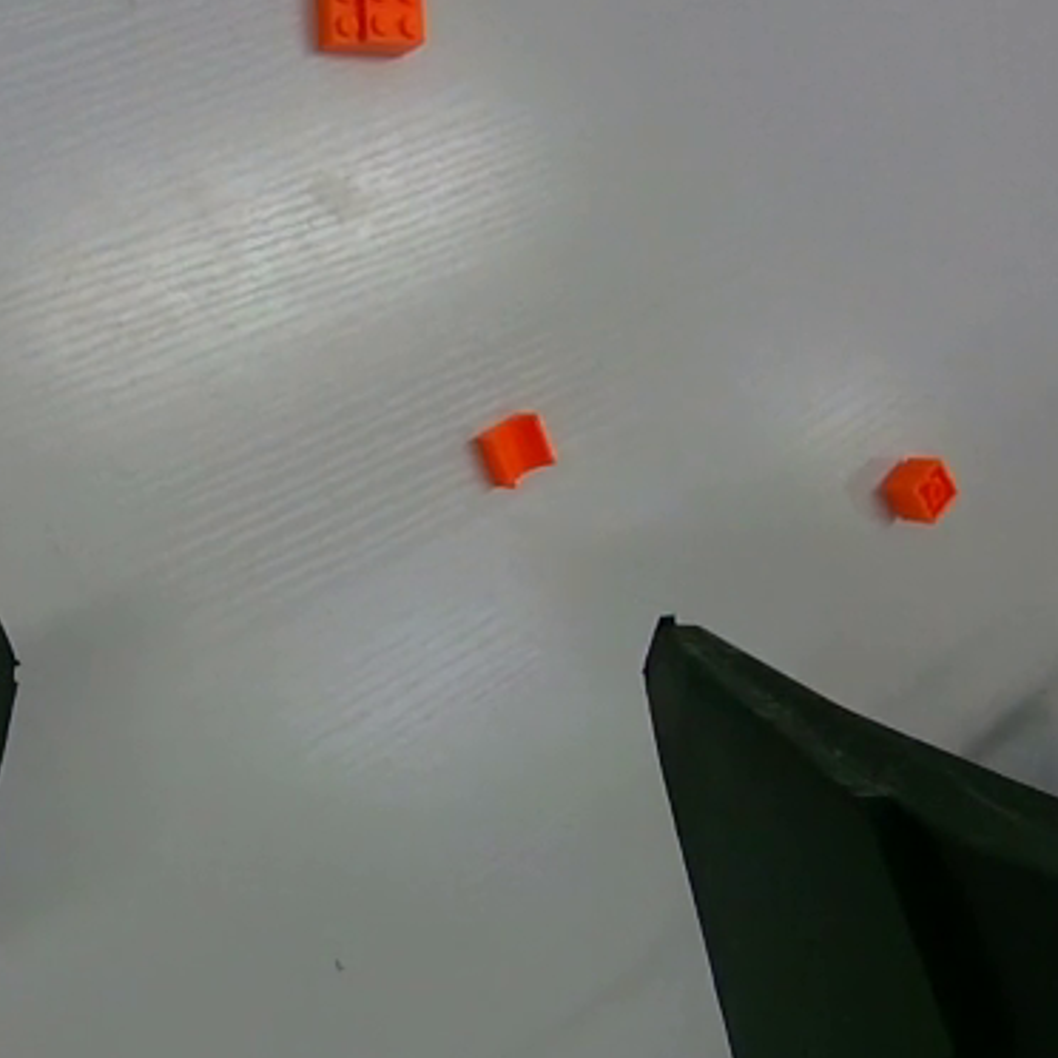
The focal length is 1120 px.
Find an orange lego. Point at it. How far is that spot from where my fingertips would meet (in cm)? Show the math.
Where the fingertips would meet: at (324, 652), depth ≈ 14.9 cm
Orange lego: at (917, 490), depth ≈ 36.9 cm
Ahead = object depth - fingertip depth = 36.9 - 14.9 = 22.0 cm
Right of the fingertips ≈ 18.7 cm
Down from the fingertips ≈ -2.6 cm
Distance = √(ahead² + right² + down²) = √(22.0² + 18.7² + (-2.6)²) = 29.0 cm
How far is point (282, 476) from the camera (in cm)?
28.6
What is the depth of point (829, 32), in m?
0.351
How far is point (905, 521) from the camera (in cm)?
38.4
